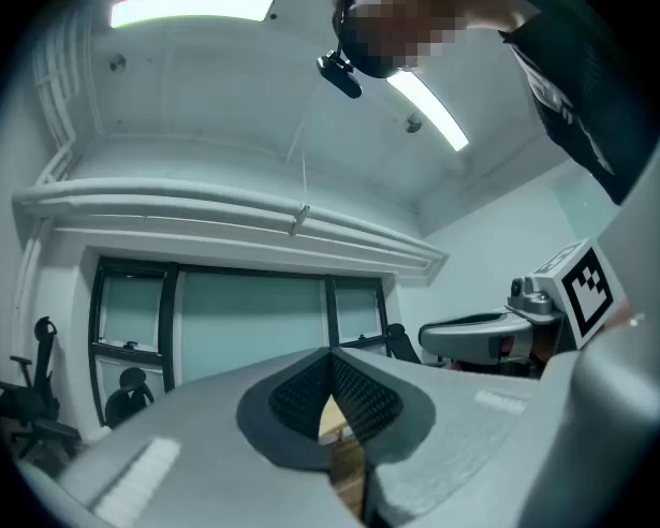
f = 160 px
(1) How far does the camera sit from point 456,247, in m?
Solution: 2.169
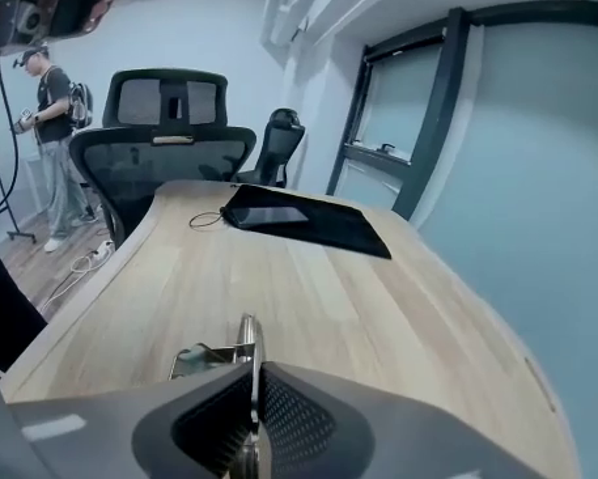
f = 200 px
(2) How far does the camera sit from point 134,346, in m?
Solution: 0.119
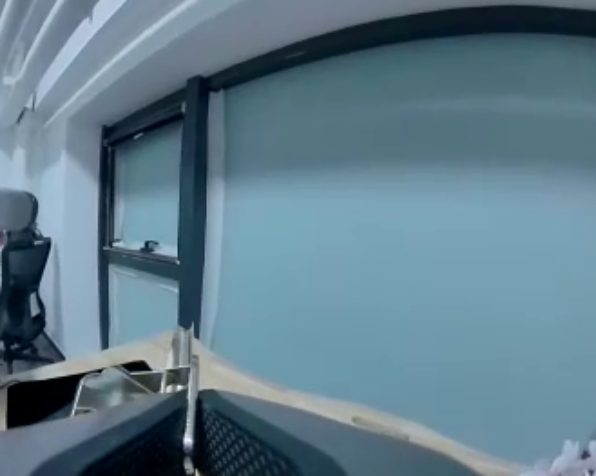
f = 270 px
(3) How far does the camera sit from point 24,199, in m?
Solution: 0.108
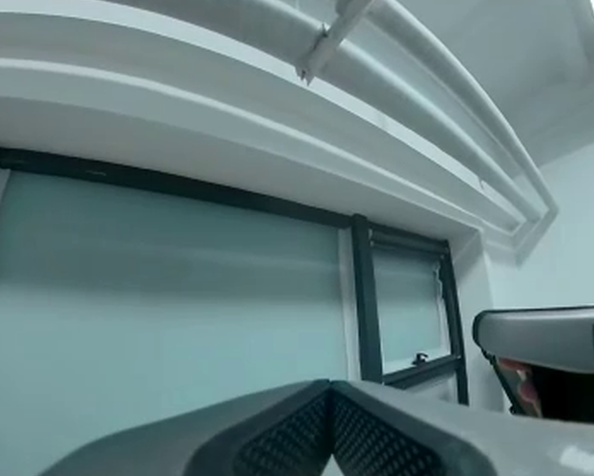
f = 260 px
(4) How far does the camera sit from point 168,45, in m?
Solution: 0.649
